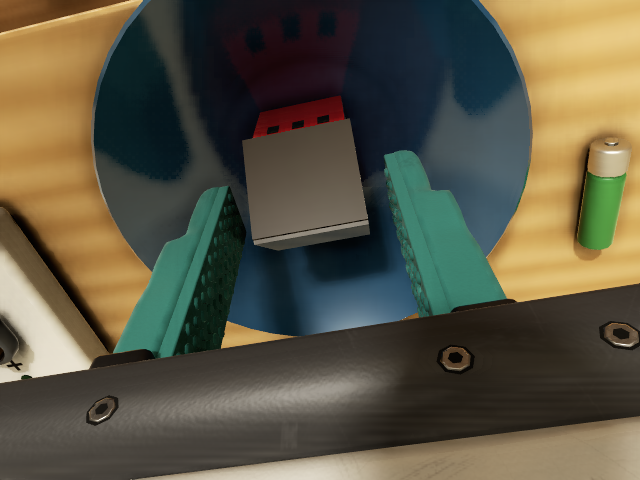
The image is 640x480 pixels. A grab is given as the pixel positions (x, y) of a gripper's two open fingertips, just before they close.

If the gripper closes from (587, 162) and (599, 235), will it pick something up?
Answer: No

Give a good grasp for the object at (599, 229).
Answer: [[553, 197], [638, 182]]

